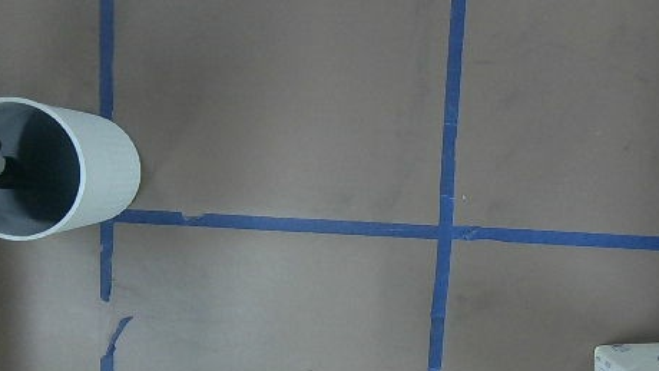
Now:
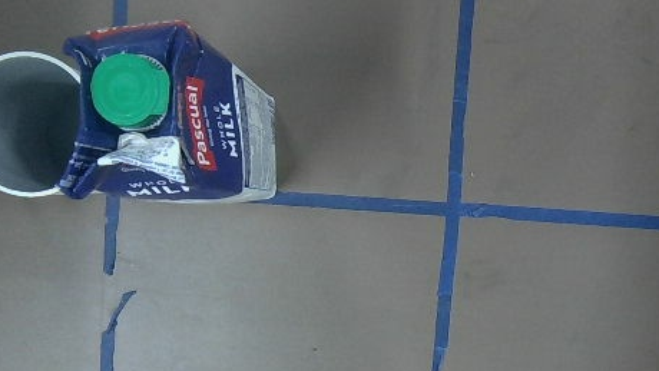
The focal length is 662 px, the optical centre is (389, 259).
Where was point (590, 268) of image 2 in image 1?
[584, 289]
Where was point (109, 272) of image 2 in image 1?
[106, 299]
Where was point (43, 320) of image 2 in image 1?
[43, 346]
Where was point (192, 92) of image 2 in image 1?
moved
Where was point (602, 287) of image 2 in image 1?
[596, 308]
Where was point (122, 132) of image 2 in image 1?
moved
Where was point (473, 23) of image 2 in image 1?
[463, 44]
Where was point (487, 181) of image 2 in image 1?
[479, 204]
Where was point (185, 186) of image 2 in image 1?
moved
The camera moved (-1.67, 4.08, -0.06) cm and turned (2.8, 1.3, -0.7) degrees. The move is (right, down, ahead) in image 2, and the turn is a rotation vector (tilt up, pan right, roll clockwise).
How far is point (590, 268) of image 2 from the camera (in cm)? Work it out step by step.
In image 1: (584, 289)
Lens distortion: small
Without the rotation = (584, 289) rotated by (-2.8, -1.3, 0.7) degrees = (568, 324)
Shift in y = 324 - 268 = 56 px
Pixels from centre = 324 - 259 = 65 px
Depth = (focal length · move down - pixels from centre · move ahead) / shift = (662 · 4.08 - 65 · (-0.06)) / 56 = (2700.96 - (-3.9)) / 56 = 2704.86 / 56 = 48.3 cm
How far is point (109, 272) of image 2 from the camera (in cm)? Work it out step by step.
In image 1: (106, 299)
Lens distortion: small
Without the rotation = (106, 299) rotated by (-2.8, -1.3, 0.7) degrees = (86, 329)
Shift in y = 329 - 272 = 57 px
Pixels from centre = 329 - 259 = 70 px
Depth = (focal length · move down - pixels from centre · move ahead) / shift = (662 · 4.08 - 70 · (-0.06)) / 57 = (2700.96 - (-4.2)) / 57 = 2705.16 / 57 = 47.5 cm
